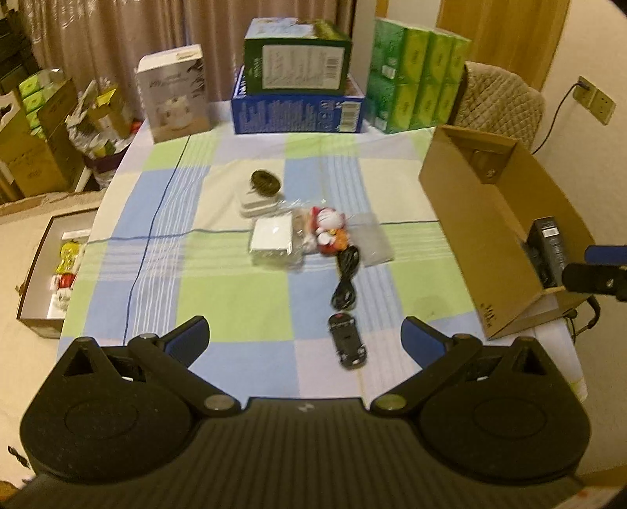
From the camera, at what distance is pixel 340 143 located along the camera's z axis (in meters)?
0.583

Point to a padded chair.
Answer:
[498,102]

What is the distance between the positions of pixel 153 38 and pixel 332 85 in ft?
4.124

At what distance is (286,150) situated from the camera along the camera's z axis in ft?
1.820

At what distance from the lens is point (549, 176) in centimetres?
38.1

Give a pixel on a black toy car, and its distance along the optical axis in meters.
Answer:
(348, 346), 0.310 meters

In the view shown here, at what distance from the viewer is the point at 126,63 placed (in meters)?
1.119

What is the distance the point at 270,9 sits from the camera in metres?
1.078

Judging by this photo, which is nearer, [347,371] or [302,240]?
[347,371]

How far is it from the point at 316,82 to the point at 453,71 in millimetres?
359

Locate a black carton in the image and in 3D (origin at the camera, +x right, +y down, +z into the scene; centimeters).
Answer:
[546,250], at (37.2, 0.4, 33.8)

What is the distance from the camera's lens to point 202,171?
1.663 ft

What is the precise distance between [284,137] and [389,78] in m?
0.261

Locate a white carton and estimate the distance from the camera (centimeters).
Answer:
[174, 91], 48.2 centimeters

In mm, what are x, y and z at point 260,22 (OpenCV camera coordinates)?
(-104, -525, 525)

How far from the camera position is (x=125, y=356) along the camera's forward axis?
0.254 ft

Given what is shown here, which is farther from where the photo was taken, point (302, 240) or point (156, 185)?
point (156, 185)

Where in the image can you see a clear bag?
(372,244)

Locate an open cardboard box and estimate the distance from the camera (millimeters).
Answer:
(466, 219), 381 millimeters

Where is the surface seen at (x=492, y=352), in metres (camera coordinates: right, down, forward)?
(0.061, 0.034, 0.077)

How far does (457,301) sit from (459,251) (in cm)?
8.1

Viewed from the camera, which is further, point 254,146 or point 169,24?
point 169,24

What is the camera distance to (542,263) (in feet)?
1.157
